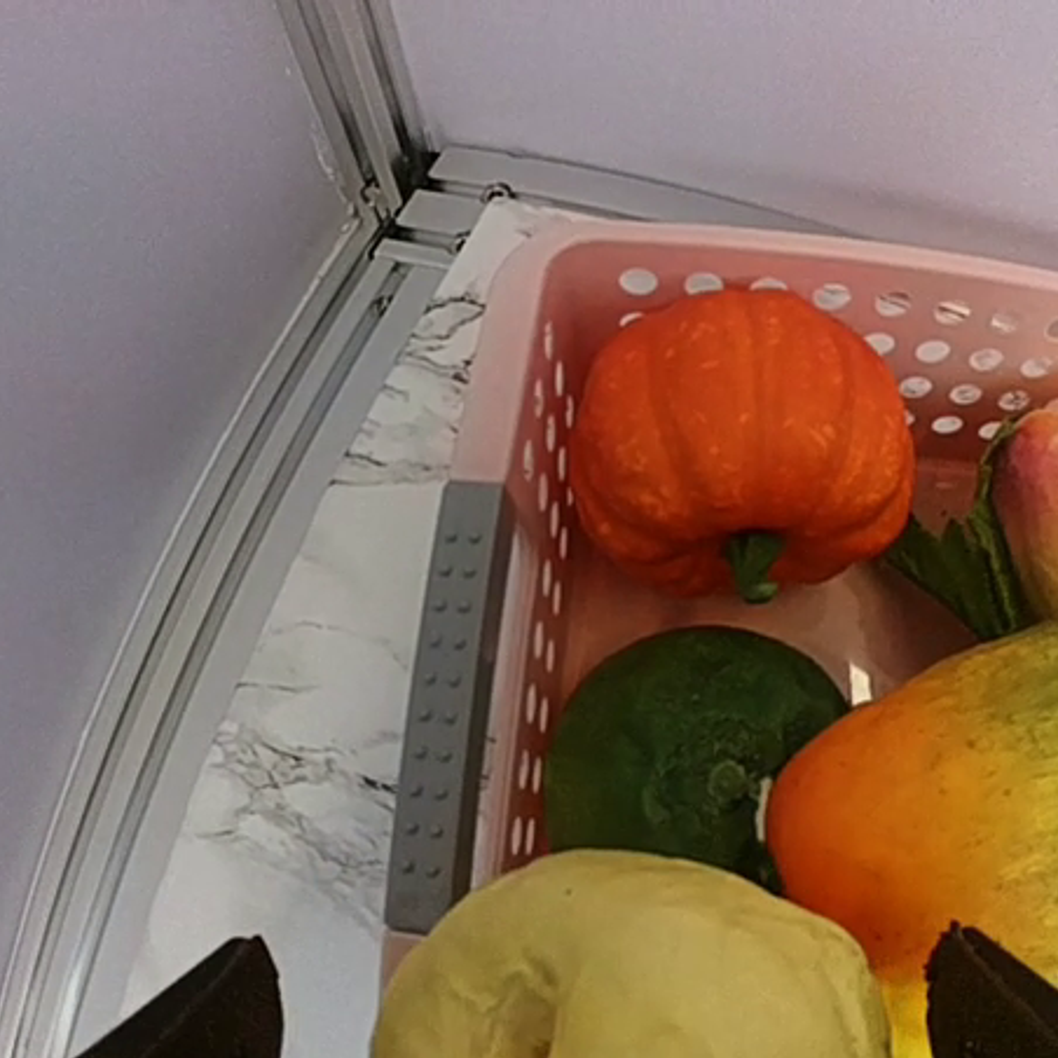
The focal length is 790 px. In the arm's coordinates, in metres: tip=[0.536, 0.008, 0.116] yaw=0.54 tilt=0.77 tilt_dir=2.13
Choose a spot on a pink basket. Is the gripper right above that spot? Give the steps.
Pink basket: pixel (984, 340)
Going straight down, the gripper lands at: (603, 988)
Offset right in the picture: about 0.095 m
Offset up in the picture: about 0.131 m
Picture right, in the arm's axes = (cos(yaw), sin(yaw)) = (cos(0.54), sin(0.54)) = (0.858, 0.514)
Picture up, in the arm's axes = (-sin(yaw), cos(yaw)) = (-0.514, 0.858)
Move = offset right * picture right + offset up * picture up = 0.095 * (0.858, 0.514) + 0.131 * (-0.514, 0.858) = (0.014, 0.161) m
Target = tip + move = (0.536, 0.008) + (0.014, 0.161) = (0.550, 0.169) m
Distance to move = sqrt(0.014^2 + 0.161^2) = 0.162 m
Lined up (within 0.02 m)? 0.162 >= 0.02, so no
